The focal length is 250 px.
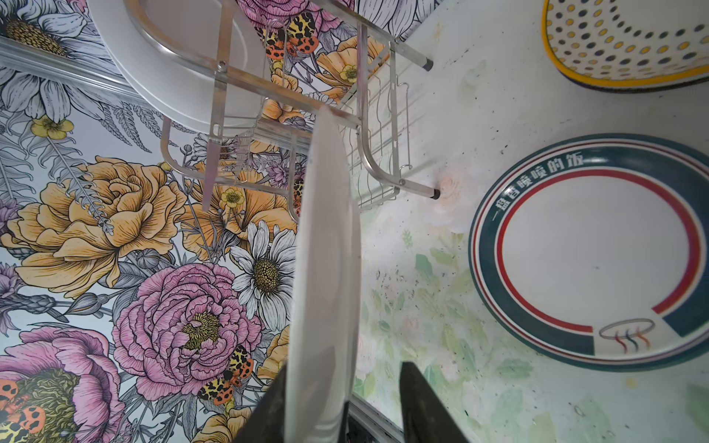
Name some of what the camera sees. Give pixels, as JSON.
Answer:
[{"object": "white plate", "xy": [326, 249]}]

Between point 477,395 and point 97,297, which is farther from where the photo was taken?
point 97,297

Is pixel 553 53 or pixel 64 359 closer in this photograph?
pixel 553 53

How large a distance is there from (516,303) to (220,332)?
2.478 feet

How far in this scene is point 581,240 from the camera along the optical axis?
24.2 centimetres

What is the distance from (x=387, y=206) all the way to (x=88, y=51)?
77.3cm

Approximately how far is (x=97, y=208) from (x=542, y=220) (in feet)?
3.002

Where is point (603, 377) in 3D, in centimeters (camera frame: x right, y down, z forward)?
(23.8, 12.3, 23.0)

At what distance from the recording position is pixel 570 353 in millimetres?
227

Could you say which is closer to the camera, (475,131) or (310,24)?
(475,131)

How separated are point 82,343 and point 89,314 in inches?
2.40

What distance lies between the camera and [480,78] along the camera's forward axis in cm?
36.4

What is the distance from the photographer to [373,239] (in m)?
0.546

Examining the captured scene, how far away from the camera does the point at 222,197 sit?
30.57 inches

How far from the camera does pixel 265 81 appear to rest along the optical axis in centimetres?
28.1

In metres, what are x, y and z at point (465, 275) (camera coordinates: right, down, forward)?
(0.169, 0.054, 0.355)

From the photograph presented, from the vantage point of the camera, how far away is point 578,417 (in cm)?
24.1

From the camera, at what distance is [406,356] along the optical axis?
1.425 ft
